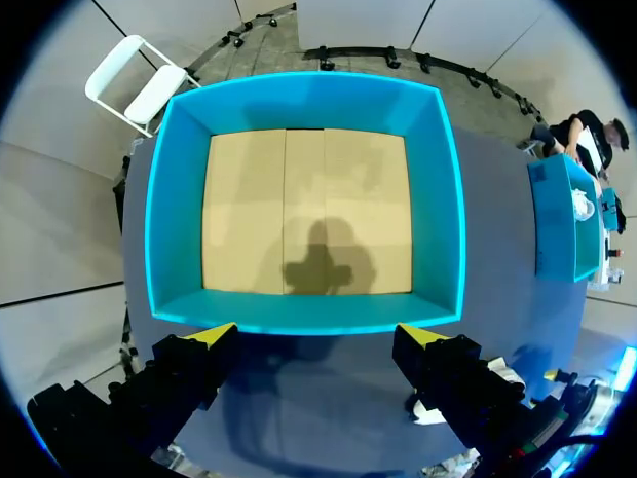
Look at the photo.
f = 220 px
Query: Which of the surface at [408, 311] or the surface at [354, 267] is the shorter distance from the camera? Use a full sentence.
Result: Looking at the surface at [408, 311] and the surface at [354, 267], what sits nearer the lens is the surface at [408, 311].
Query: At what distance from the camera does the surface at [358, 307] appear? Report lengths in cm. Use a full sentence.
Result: The estimated depth of the surface at [358, 307] from the camera is 26.7 cm.
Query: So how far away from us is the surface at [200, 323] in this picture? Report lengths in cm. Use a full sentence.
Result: From the lens, the surface at [200, 323] is about 20.0 cm away.
